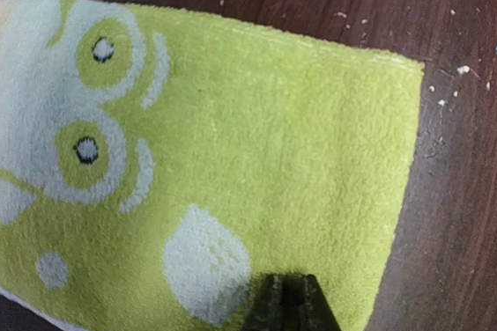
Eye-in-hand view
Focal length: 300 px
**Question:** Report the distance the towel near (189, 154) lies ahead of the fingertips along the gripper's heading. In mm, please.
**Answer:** Looks like 15 millimetres.

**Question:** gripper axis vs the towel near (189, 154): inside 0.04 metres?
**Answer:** No.

